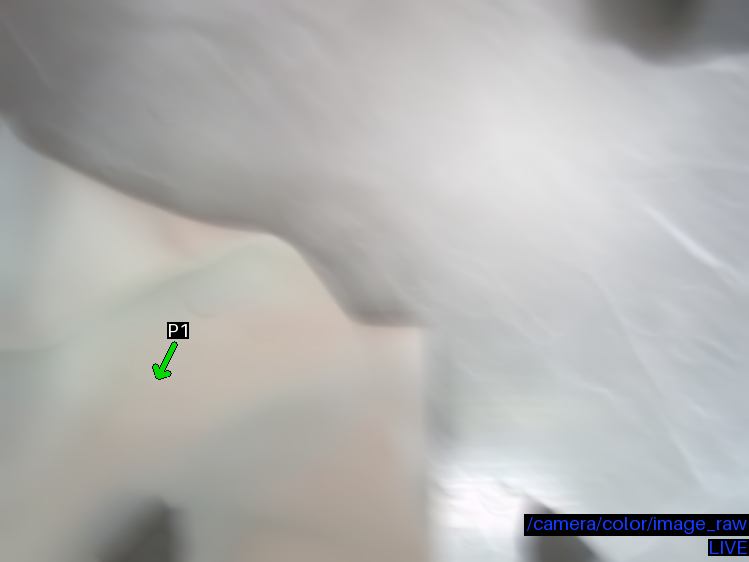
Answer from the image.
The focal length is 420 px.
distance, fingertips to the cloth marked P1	0.056 m
